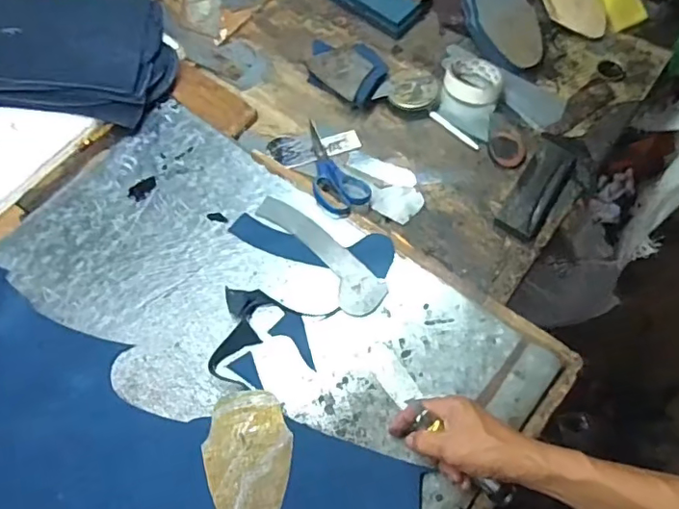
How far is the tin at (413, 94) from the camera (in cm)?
76.8
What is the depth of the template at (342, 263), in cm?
65.6
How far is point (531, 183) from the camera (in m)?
0.716
